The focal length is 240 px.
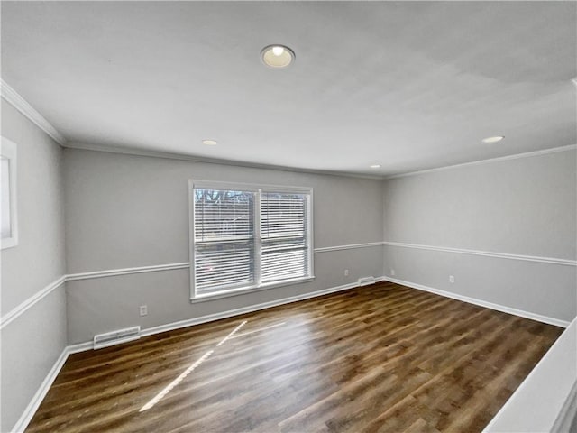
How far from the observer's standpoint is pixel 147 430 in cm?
168

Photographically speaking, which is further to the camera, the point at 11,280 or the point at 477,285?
the point at 477,285

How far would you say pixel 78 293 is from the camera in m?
2.70

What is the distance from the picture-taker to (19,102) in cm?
167

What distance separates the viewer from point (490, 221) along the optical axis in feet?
12.5

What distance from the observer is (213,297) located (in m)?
3.46

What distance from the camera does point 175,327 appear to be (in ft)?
10.6

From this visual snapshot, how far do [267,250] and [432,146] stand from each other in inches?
110

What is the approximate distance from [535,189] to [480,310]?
194 cm

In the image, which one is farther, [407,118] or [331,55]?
[407,118]

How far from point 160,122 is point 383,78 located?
1.86m

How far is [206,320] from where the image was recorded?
341cm

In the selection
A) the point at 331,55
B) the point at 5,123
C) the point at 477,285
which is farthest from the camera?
the point at 477,285

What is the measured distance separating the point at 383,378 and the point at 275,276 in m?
2.26

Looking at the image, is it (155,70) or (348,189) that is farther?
(348,189)

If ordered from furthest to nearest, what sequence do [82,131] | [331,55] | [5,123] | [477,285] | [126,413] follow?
[477,285] → [82,131] → [126,413] → [5,123] → [331,55]

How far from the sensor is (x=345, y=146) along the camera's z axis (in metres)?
2.93

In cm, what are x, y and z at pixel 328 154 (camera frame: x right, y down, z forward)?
(56, -86, 331)

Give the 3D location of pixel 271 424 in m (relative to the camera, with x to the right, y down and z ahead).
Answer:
(-0.12, 1.50, 1.72)

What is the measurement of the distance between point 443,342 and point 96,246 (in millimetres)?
4207

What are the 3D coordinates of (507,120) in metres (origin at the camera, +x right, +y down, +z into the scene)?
(2.00, -0.88, 2.18)

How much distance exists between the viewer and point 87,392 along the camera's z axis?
2055mm

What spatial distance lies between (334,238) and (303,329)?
6.80 feet
